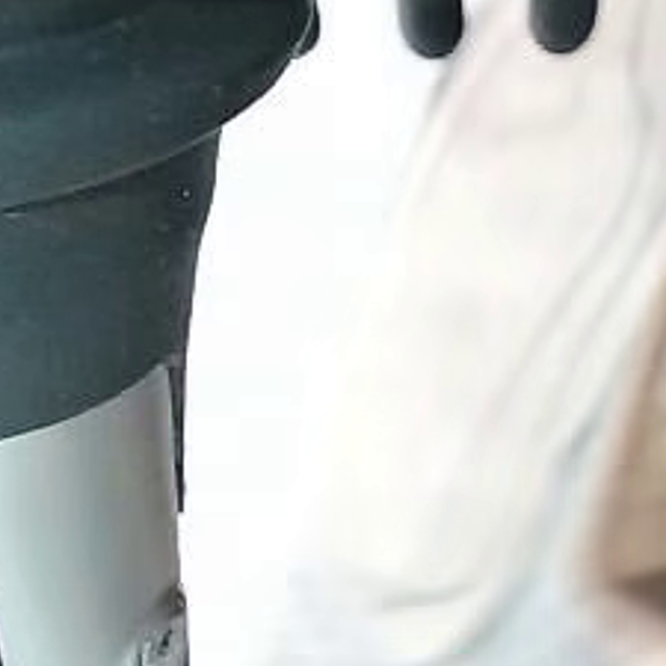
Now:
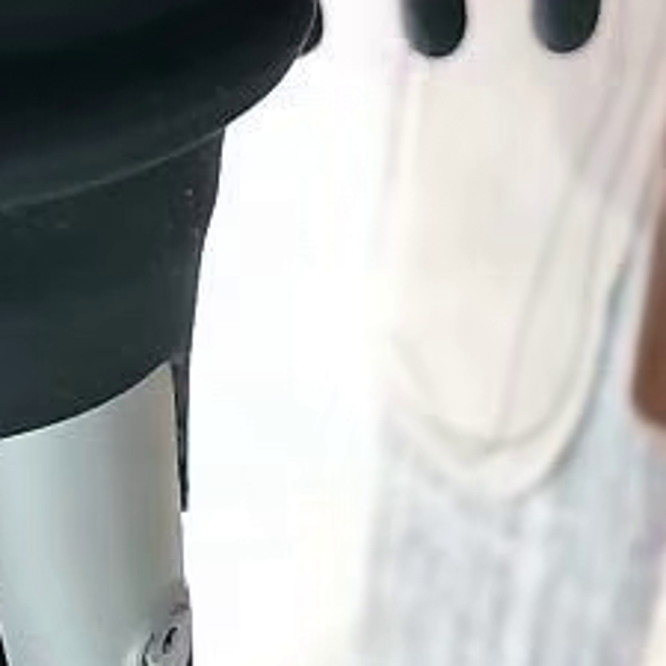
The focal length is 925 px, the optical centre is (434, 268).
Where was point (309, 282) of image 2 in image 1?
[252, 385]
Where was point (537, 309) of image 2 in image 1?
[489, 449]
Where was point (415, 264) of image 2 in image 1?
[368, 381]
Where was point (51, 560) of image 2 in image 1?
on the gripper
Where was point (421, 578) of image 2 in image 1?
out of view
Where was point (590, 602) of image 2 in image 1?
out of view
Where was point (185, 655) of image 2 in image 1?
on the gripper
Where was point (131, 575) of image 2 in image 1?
on the gripper
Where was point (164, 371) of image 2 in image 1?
on the gripper
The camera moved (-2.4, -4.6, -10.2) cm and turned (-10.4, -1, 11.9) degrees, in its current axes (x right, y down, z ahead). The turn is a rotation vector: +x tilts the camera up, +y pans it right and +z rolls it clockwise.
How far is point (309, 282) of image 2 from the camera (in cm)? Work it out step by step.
Match in image 1: (252, 385)
Lens distortion: small
Corrected for the turn = (252, 385) rotated by (10.4, 1, -11.9) degrees = (281, 250)
Shift in y = 250 - 282 = -32 px
Pixels from centre = 250 - 268 = -18 px
Depth = (focal length * move down - pixels from centre * move ahead) / shift = (925 * (-4.6) - (-18) * (-10.2)) / (-32) = (-4255 - 183.6) / (-32) = -4438.6 / (-32) = 138.7 cm
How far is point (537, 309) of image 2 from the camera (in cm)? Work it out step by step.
Match in image 1: (489, 449)
Lens distortion: small
Corrected for the turn = (489, 449) rotated by (10.4, 1, -11.9) degrees = (522, 264)
Shift in y = 264 - 309 = -45 px
Pixels from centre = 264 - 268 = -4 px
Depth = (focal length * move down - pixels from centre * move ahead) / shift = (925 * (-4.6) - (-4) * (-10.2)) / (-45) = (-4255 - 40.8) / (-45) = -4295.8 / (-45) = 95.5 cm
